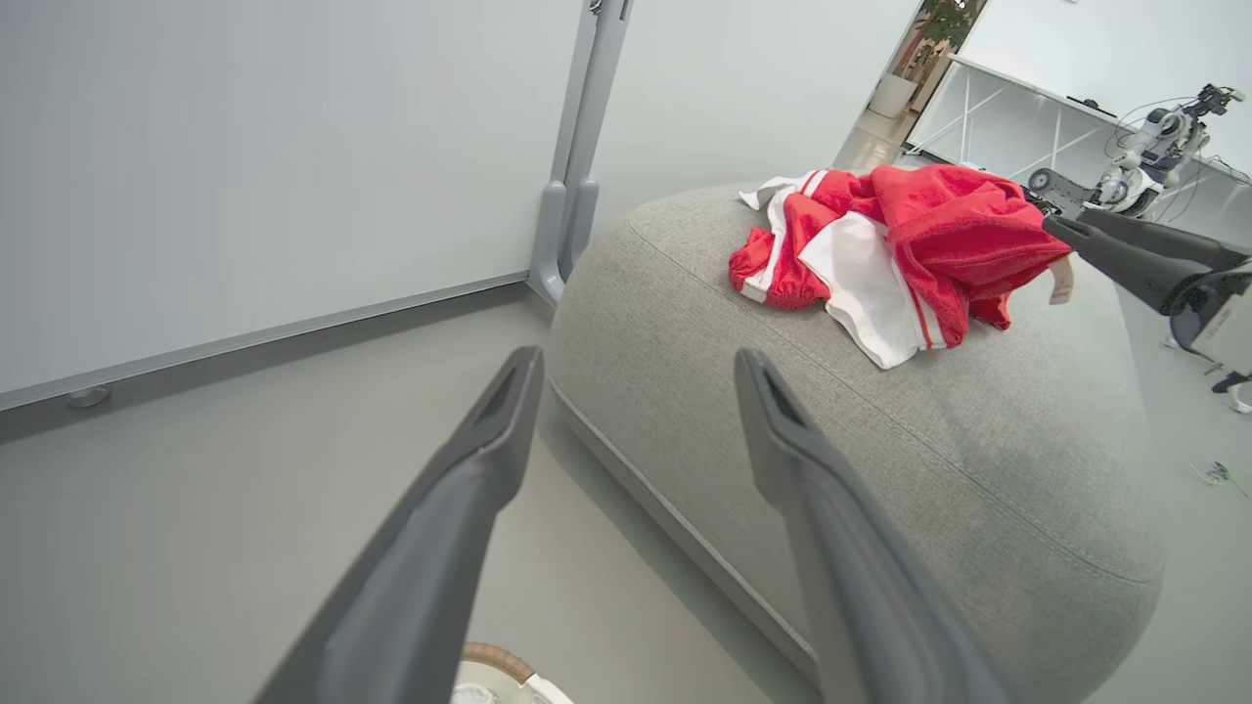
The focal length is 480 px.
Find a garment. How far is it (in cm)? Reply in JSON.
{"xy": [906, 245], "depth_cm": 34.2}
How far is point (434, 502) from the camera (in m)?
0.07
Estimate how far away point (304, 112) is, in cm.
45.1
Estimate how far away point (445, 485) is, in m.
0.07
